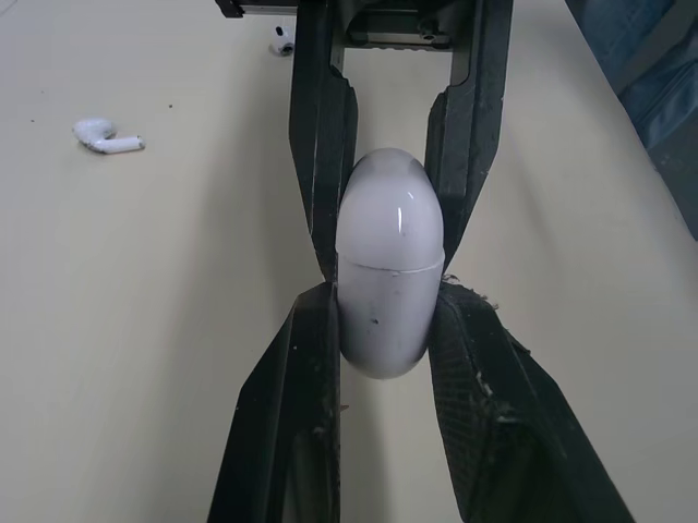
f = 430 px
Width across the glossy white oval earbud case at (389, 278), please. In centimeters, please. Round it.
Maybe 2 centimeters.

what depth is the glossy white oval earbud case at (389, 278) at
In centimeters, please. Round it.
I'd say 8 centimeters.

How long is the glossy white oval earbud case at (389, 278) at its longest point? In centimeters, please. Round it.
Roughly 5 centimeters.

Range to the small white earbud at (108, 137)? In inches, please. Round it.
Around 8 inches.

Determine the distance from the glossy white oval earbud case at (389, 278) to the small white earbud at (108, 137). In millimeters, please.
approx 190 millimeters

